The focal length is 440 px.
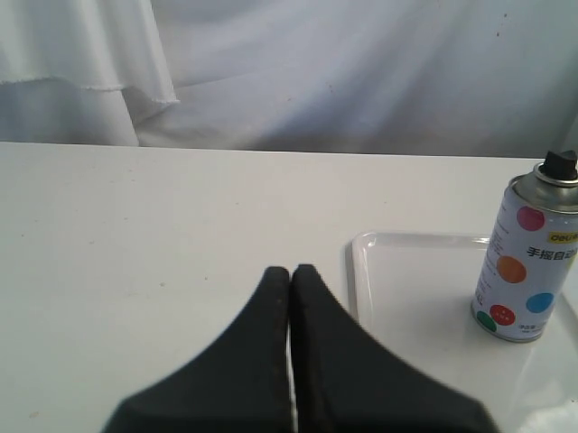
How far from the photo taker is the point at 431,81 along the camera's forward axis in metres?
0.790

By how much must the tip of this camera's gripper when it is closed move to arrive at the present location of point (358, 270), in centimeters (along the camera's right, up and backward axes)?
(7.0, -4.3, -33.3)

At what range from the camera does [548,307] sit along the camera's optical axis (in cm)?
35.7

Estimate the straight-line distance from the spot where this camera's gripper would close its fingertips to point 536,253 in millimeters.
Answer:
275

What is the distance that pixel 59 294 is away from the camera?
0.428m

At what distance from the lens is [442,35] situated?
745 mm

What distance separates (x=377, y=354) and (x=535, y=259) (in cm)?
30.5

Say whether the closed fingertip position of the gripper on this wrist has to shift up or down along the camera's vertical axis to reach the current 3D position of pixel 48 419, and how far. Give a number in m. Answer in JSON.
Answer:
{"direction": "down", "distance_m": 0.128}

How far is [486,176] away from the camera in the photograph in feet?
2.072

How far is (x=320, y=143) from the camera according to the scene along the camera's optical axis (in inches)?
33.65

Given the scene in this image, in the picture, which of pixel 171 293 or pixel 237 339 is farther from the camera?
pixel 171 293

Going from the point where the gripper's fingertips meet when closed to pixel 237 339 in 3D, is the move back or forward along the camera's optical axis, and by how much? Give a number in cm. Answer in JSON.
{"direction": "back", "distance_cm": 4.1}

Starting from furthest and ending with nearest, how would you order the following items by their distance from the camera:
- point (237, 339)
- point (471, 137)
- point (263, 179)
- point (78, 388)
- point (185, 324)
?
1. point (471, 137)
2. point (263, 179)
3. point (185, 324)
4. point (78, 388)
5. point (237, 339)

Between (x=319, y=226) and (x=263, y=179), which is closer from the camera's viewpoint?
(x=319, y=226)

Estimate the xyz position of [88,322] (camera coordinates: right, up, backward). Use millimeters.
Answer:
(-176, -112, -398)

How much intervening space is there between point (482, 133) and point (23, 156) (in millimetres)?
780

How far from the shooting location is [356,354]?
0.074 m

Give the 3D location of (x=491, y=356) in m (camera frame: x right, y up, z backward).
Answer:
(0.168, -0.132, -0.369)

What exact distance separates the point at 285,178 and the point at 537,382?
37.7 centimetres

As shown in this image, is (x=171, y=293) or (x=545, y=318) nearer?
(x=545, y=318)

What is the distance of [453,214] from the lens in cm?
54.9

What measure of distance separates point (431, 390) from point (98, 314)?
1.319ft

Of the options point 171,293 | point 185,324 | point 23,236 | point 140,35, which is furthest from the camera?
point 140,35

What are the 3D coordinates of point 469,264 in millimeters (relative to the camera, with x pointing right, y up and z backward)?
(189, -71, -465)

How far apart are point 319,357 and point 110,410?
31.7 centimetres

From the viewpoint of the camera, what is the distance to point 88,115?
77.5 cm

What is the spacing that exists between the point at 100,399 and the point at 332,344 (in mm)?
324
